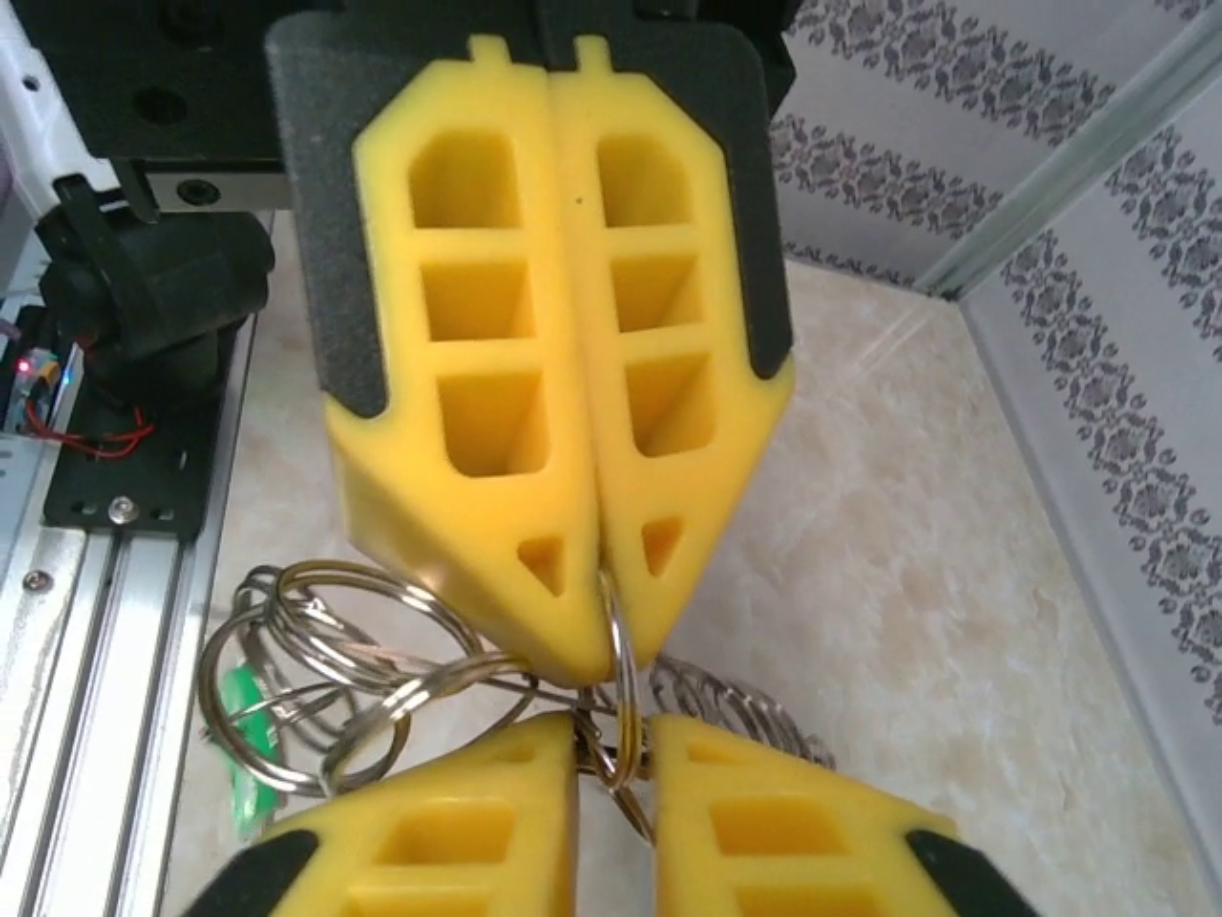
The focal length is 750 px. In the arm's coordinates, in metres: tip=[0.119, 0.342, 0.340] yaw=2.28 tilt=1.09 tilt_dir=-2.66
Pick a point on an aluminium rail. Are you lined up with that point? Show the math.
Aluminium rail: at (84, 650)
Going straight down, the gripper lands at: (337, 908)
Offset right in the image ≈ -0.137 m
Offset up in the image ≈ 0.104 m
Image right, in the arm's axes = (cos(yaw), sin(yaw)) = (cos(2.28), sin(2.28)) = (-0.651, 0.759)
Image up, in the arm's axes = (-sin(yaw), cos(yaw)) = (-0.759, -0.651)
Move = offset right × image right + offset up × image up = -0.137 × (-0.651, 0.759) + 0.104 × (-0.759, -0.651) = (0.010, -0.172) m
Goal = tip + move = (0.119, 0.342) + (0.010, -0.172) = (0.129, 0.170) m
Distance to move = √(0.010² + (-0.172)²) = 0.172 m
Lined up (within 0.02 m)? 0.172 ≥ 0.02, so no
